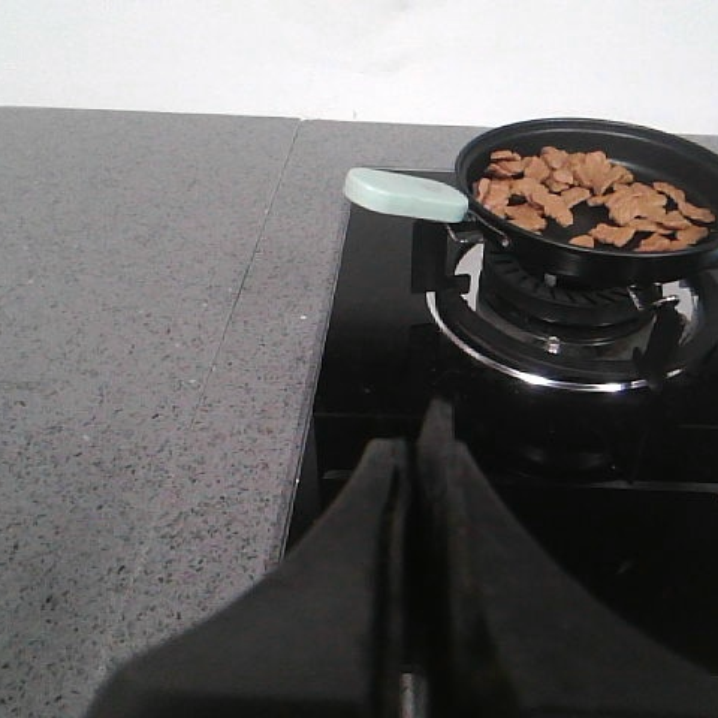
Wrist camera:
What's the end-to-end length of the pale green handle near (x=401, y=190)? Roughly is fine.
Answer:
6 cm
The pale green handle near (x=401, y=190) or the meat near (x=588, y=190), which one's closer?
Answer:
The pale green handle
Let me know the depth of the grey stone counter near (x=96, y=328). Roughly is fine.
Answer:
43 cm
